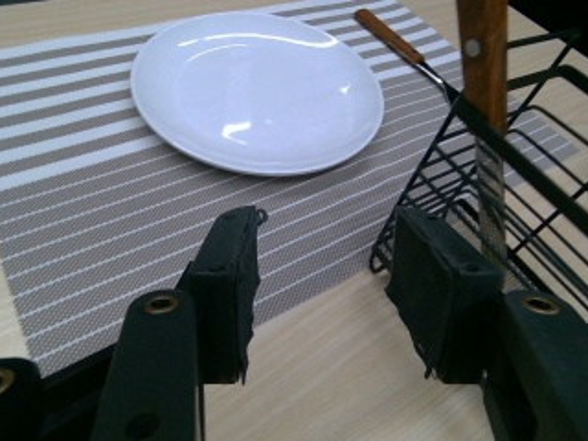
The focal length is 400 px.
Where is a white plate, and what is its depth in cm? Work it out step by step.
Position in the image: (258, 94)
Opposite edges: (132, 69), (381, 119)
Size in the image = sqrt((381 - 132)**2 + (119 - 69)**2) = 254 px
Real size ~ 19.7 cm
Depth = focal length * real size / size in the image = 400 * 19.7 / 254 = 31.0 cm
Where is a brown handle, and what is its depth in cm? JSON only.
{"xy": [487, 41], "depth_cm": 13.0}
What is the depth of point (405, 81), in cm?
38.0
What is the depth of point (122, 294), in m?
0.222
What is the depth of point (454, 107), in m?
0.155
